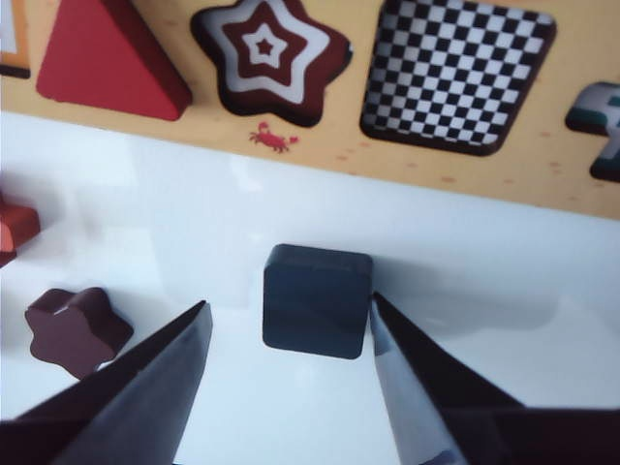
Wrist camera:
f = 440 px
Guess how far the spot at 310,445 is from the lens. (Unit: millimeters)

181 millimeters

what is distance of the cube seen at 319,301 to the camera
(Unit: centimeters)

13.1 centimeters

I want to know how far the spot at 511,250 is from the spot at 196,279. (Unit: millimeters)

101 millimeters

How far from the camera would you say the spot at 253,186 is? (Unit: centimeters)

13.1 centimeters

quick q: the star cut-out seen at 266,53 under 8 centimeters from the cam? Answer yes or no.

No

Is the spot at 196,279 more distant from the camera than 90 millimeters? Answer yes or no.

Yes

